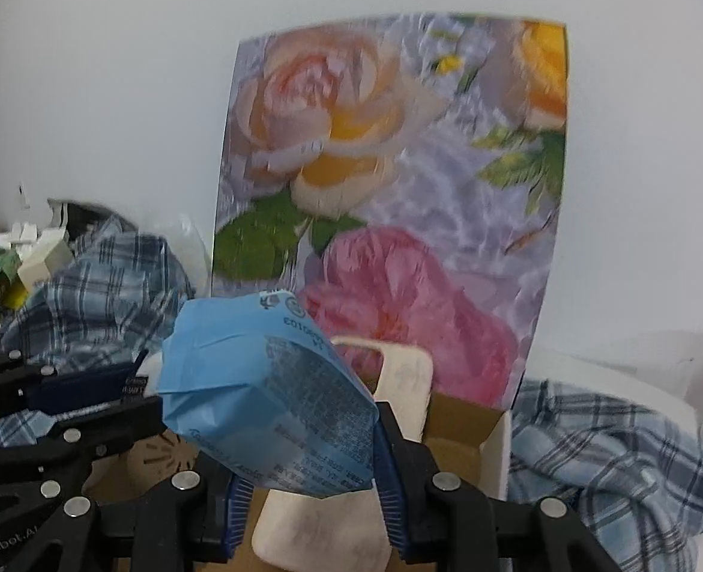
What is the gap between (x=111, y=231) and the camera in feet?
1.384

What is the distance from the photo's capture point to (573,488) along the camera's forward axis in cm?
16.5

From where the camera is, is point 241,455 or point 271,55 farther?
point 271,55

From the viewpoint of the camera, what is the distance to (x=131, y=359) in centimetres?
28.8

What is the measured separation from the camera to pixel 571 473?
0.170 metres

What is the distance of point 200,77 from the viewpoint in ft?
1.191

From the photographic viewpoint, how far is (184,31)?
1.119ft

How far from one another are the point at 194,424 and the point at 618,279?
0.359 m

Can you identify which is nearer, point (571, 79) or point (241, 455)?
point (241, 455)

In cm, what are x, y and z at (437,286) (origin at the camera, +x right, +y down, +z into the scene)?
(6.1, 0.0, 25.7)

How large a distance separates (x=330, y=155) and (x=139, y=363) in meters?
0.208

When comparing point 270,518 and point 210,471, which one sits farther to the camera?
point 270,518

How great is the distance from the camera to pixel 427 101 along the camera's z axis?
0.241m

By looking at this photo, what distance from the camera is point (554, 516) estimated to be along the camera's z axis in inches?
2.32

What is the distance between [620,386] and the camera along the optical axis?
0.929 ft

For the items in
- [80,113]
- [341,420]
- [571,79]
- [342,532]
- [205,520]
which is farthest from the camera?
[80,113]

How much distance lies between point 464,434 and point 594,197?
0.745 ft

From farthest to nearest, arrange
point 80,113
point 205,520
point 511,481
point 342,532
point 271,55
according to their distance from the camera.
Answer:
point 80,113, point 271,55, point 511,481, point 342,532, point 205,520

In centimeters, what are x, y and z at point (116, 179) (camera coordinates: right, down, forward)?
(-37.1, -18.2, 49.1)

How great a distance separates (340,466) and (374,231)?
20.5cm

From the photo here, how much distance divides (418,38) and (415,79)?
1.49 inches

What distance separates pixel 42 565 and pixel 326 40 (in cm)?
35.3

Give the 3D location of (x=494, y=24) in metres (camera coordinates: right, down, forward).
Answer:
(0.110, -0.193, 0.207)
